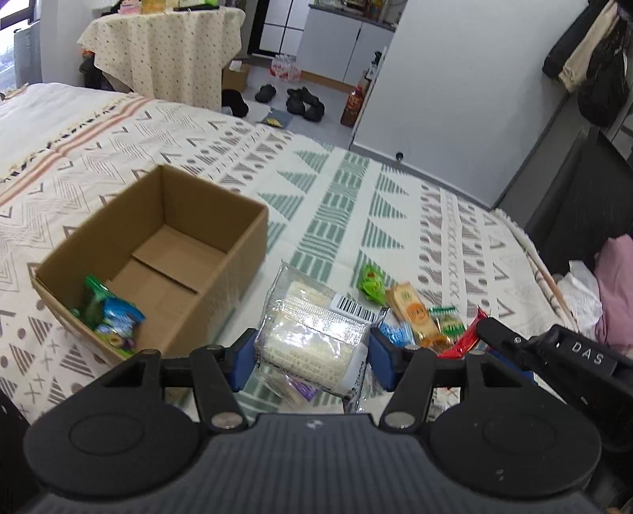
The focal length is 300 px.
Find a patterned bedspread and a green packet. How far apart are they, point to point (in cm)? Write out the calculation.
Patterned bedspread: at (336, 189), depth ≈ 50.4 cm
Green packet: at (370, 282), depth ≈ 35.3 cm
Offset across the image ≈ 15.4 cm
Depth offset = 50.4 − 35.3 = 15.1 cm
Straight-line distance = √(offset across the image² + depth offset²) = √(15.4² + 15.1²) = 21.6 cm
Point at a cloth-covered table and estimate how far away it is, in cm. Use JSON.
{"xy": [166, 51], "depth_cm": 61.1}
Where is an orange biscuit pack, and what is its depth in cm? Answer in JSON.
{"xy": [414, 312], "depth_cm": 33.7}
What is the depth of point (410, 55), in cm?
108.5
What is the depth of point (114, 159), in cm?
42.4
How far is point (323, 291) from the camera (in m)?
0.146
